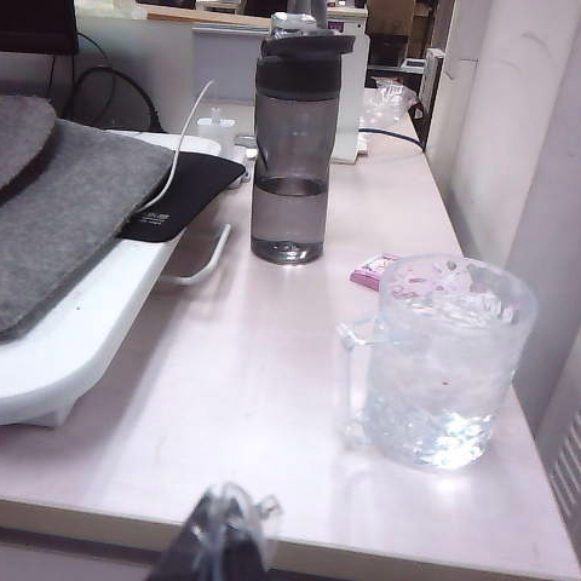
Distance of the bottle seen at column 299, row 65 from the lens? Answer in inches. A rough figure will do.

About 17 inches

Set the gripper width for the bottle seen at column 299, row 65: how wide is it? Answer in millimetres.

About 64 millimetres

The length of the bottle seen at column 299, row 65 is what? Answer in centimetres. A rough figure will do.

About 19 centimetres

